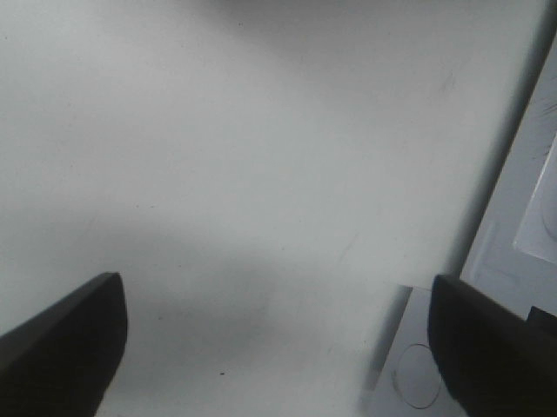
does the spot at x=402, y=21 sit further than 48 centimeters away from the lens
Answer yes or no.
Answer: no
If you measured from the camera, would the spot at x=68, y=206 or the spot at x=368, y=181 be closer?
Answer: Of the spot at x=68, y=206 and the spot at x=368, y=181, the lower depth value goes to the spot at x=68, y=206.
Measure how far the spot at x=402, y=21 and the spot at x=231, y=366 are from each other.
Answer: The spot at x=231, y=366 lies at a distance from the spot at x=402, y=21 of about 23.5 centimeters.
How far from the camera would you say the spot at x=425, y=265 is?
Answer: The z-distance from the camera to the spot at x=425, y=265 is 30.9 centimeters.
